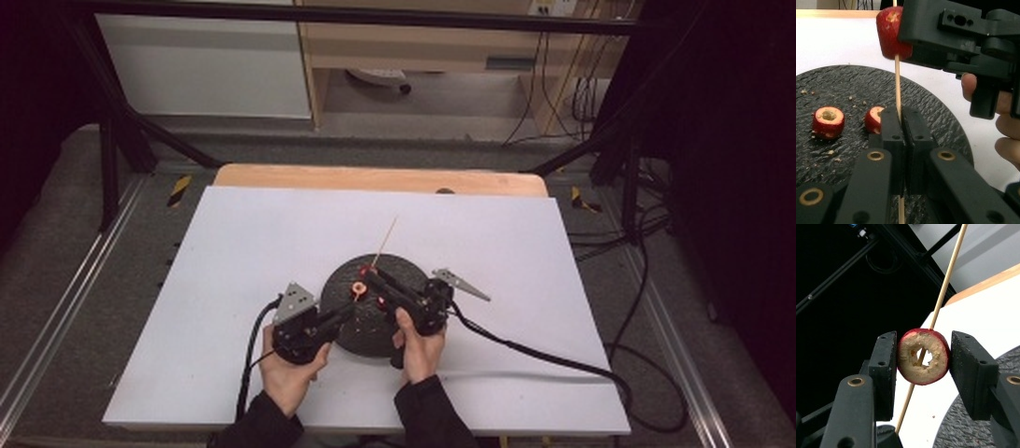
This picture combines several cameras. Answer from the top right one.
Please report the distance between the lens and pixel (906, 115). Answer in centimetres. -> 9.6
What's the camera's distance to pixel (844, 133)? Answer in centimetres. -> 19.4
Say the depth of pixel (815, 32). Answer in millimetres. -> 331
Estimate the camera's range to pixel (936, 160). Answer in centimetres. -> 6.9
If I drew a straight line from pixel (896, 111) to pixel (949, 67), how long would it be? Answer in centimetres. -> 6.9
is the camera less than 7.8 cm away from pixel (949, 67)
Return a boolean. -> false
